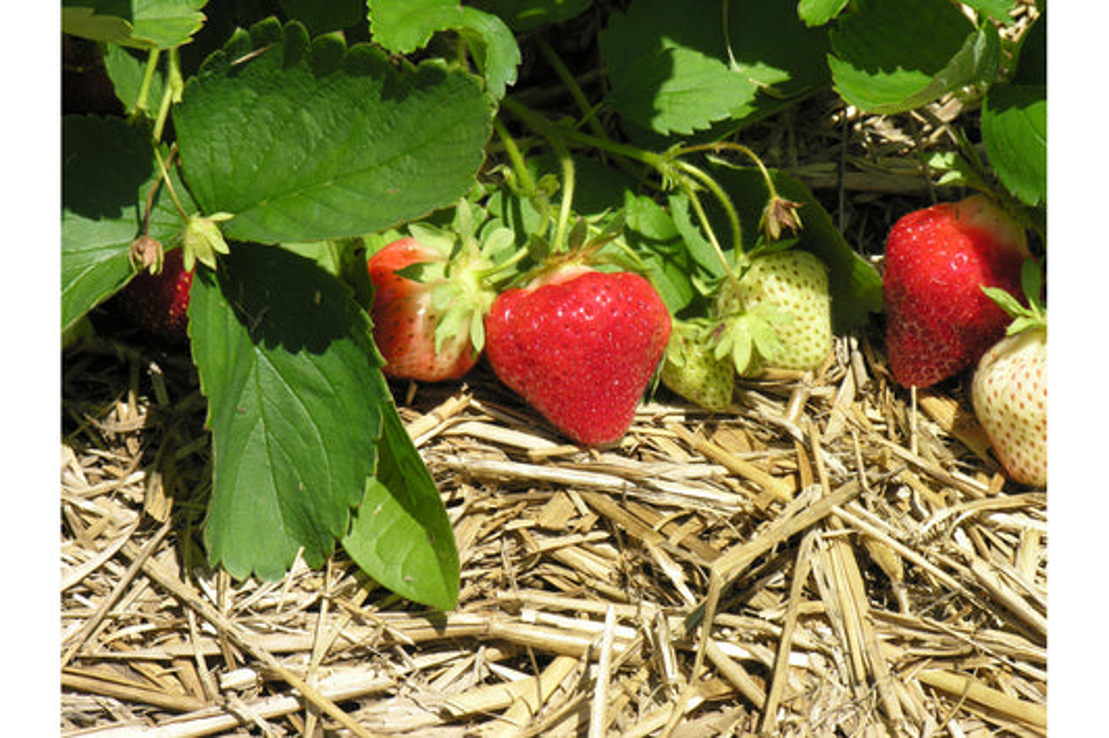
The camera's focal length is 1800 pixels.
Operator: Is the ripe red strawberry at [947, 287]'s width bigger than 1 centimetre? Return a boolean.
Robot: True
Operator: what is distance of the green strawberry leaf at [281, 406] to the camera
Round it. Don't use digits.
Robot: Thirty-four centimetres
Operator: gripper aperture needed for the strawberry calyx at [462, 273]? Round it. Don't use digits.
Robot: Three centimetres
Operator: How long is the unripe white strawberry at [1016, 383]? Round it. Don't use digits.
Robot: Four centimetres
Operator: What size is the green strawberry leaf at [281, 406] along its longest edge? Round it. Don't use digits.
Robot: Six centimetres
